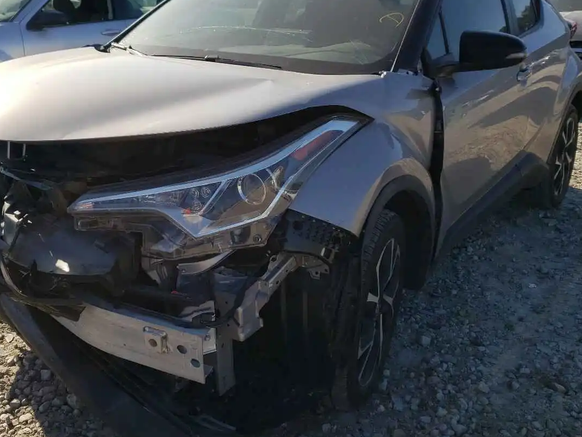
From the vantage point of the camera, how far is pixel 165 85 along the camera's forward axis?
2263mm

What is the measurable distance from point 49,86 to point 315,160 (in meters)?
1.02

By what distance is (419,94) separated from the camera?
272 centimetres

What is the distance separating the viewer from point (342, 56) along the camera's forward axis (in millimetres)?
2730

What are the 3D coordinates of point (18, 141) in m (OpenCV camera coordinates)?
(-0.86, -0.24, 1.95)

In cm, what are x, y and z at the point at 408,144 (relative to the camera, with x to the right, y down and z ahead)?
(48, -30, 261)

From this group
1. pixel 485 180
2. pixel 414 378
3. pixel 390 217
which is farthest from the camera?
pixel 485 180

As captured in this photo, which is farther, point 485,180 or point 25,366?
point 485,180

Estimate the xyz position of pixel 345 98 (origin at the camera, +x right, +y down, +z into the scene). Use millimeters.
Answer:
(197, -437, 2313)

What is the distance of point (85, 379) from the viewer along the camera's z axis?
2019mm

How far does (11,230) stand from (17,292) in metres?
0.20

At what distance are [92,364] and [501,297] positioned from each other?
8.20ft

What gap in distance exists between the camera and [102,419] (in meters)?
2.00

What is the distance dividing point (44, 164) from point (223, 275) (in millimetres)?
732

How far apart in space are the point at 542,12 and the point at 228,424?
383 cm

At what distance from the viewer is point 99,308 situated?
1920mm

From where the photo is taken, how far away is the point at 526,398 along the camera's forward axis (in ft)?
9.44

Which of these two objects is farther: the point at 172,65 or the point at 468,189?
the point at 468,189

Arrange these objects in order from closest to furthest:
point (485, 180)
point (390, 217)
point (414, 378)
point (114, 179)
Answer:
point (114, 179) < point (390, 217) < point (414, 378) < point (485, 180)

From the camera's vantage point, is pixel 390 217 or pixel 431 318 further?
pixel 431 318

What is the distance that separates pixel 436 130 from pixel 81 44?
4.60 metres

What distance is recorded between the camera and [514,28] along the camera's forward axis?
399cm

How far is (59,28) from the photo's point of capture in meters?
6.18
